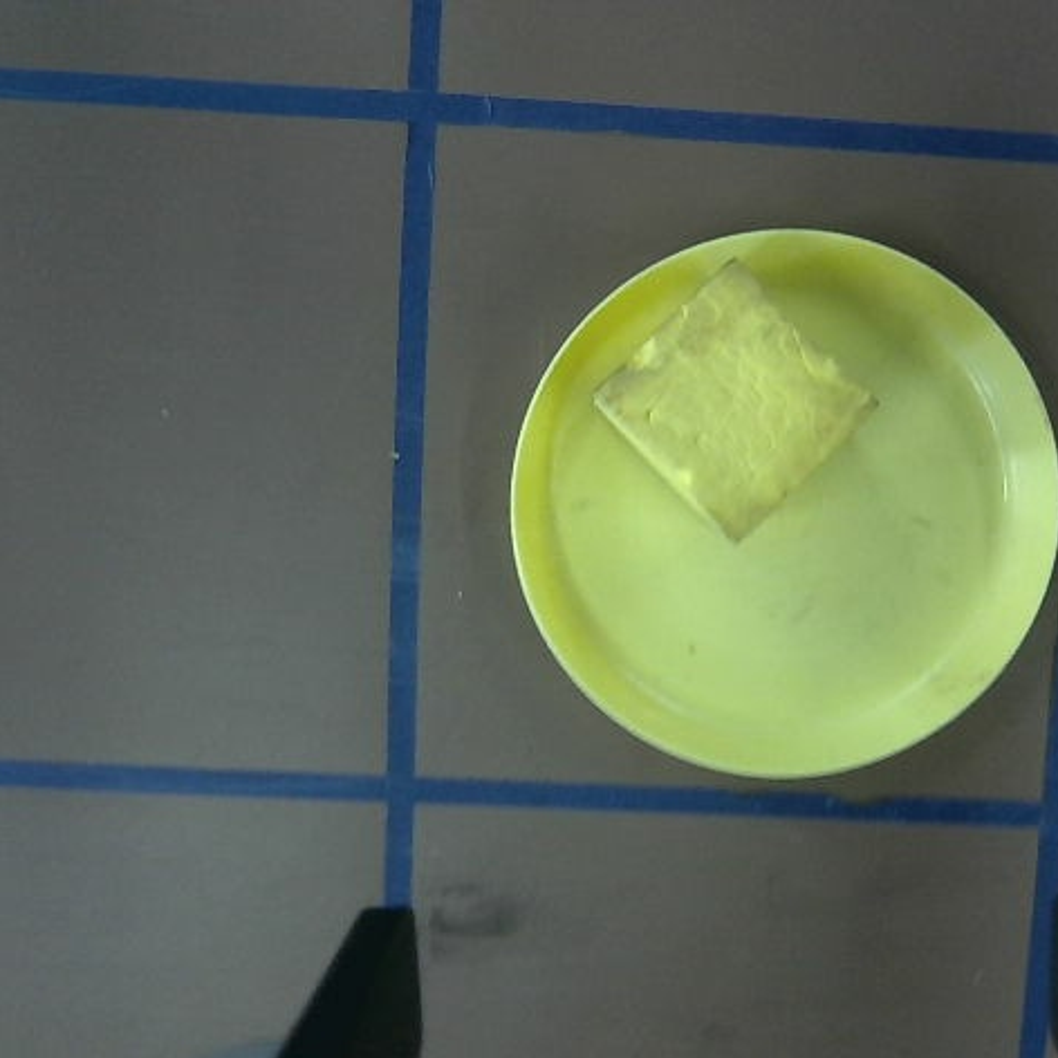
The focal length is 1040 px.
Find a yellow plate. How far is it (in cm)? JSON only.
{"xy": [868, 619], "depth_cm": 36.2}
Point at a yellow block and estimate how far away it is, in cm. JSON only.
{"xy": [731, 400], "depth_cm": 33.2}
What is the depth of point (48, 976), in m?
0.370
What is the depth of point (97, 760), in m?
0.363
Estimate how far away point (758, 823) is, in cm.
37.2
